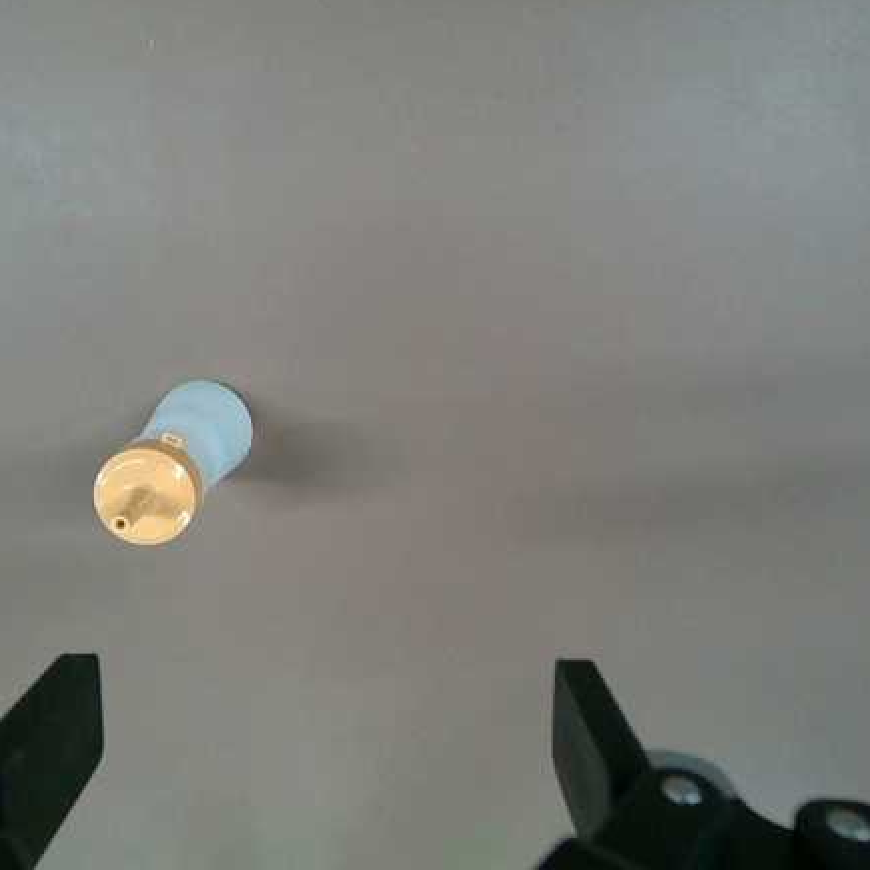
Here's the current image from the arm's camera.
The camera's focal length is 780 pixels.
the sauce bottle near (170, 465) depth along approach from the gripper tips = 237 mm
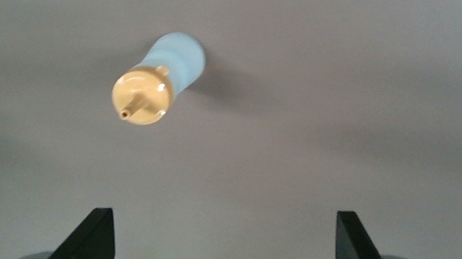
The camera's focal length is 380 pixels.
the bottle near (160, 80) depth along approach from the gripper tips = 188 mm
